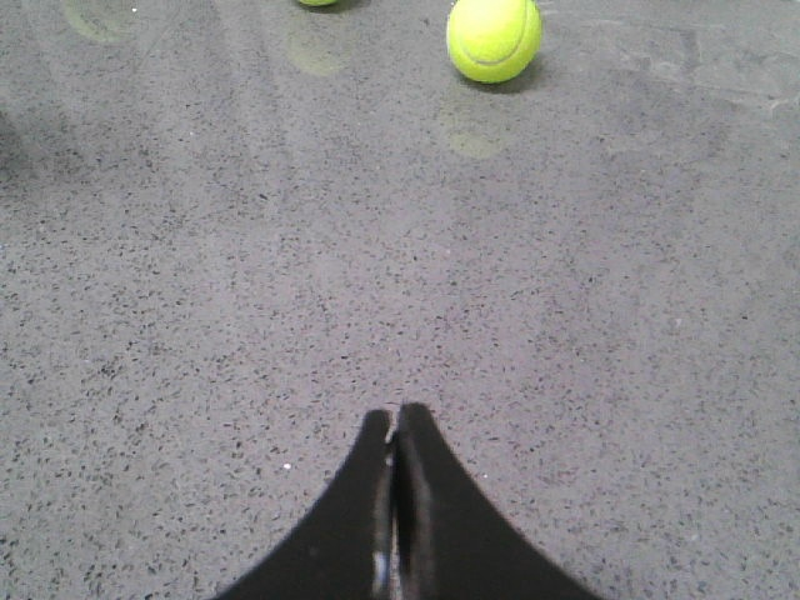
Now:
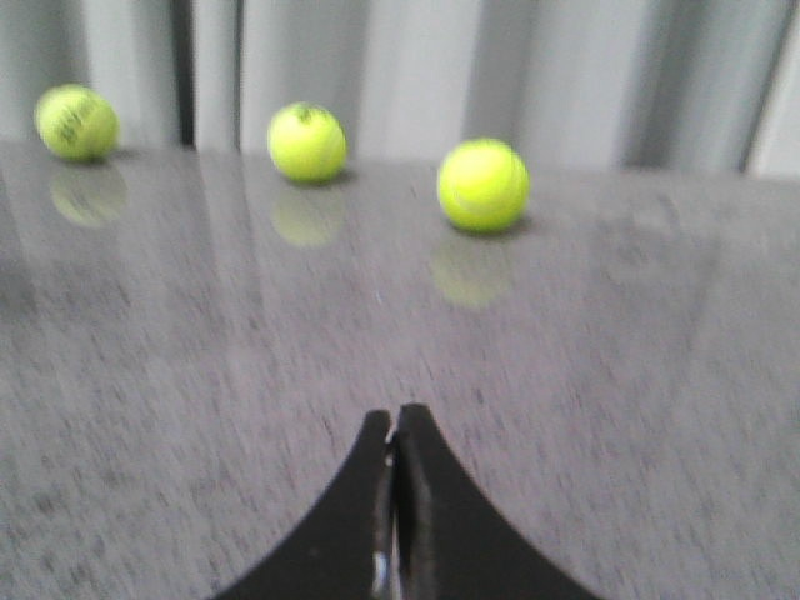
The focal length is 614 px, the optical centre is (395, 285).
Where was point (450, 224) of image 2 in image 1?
[458, 72]
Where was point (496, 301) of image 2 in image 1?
[487, 176]
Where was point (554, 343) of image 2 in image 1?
[531, 225]
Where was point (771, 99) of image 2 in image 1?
out of view
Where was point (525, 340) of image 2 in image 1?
[505, 222]
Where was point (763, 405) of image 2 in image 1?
[698, 297]
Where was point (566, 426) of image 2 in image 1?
[521, 313]
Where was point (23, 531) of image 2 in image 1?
[94, 388]
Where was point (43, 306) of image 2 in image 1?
[78, 170]
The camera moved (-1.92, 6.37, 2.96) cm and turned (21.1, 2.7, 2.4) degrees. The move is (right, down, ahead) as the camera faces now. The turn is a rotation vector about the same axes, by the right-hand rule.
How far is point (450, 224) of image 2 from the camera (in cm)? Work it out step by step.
Same point in image 1: (458, 72)
Lens distortion: small
With the camera's turn undone = (458, 72) rotated by (-21.1, -2.7, -2.4) degrees = (422, 305)
Disparity in y = 305 - 224 = 81 px
Pixels from centre = 305 - 285 = 20 px
Depth = (focal length * move down - pixels from centre * move ahead) / disparity = (614 * 6.37 - 20 * 2.96) / 81 = (3911.18 - 59.2) / 81 = 3851.98 / 81 = 47.6 cm
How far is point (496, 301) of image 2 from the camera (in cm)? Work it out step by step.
Same point in image 1: (487, 176)
Lens distortion: small
With the camera's turn undone = (487, 176) rotated by (-21.1, -2.7, -2.4) degrees = (458, 401)
Disparity in y = 401 - 301 = 100 px
Pixels from centre = 401 - 285 = 116 px
Depth = (focal length * move down - pixels from centre * move ahead) / disparity = (614 * 6.37 - 116 * 2.96) / 100 = (3911.18 - 343.36) / 100 = 3567.82 / 100 = 35.7 cm
